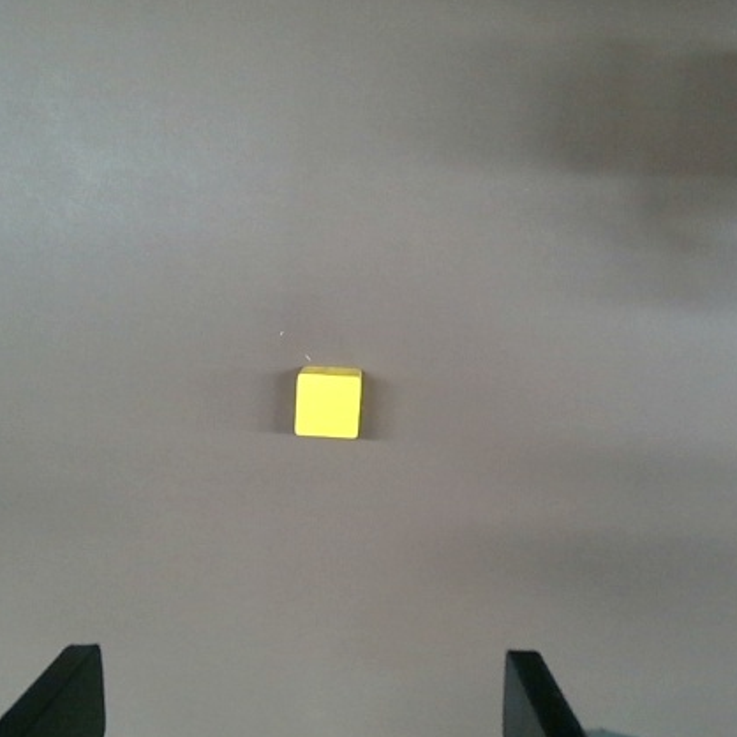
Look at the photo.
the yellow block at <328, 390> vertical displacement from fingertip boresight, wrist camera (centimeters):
up by 4
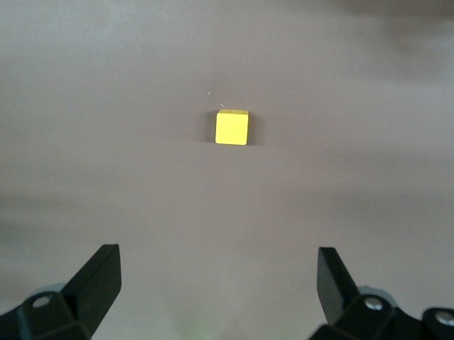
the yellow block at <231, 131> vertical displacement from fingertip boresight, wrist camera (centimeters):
up by 2
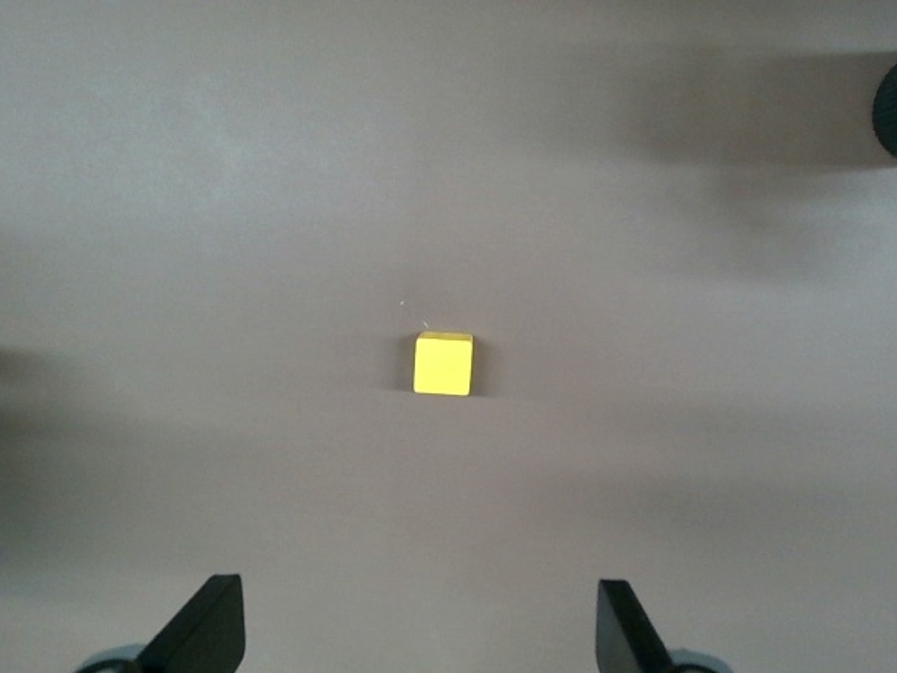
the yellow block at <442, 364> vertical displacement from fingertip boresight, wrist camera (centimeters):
up by 3
